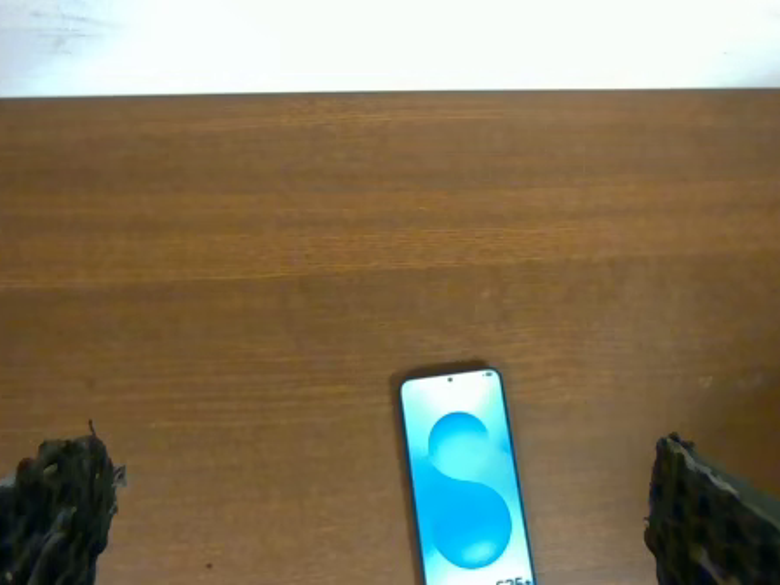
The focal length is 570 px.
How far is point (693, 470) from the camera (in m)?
0.085
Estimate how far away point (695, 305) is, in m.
0.450
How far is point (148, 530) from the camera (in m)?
0.369
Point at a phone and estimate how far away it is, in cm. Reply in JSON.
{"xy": [474, 547], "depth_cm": 38.2}
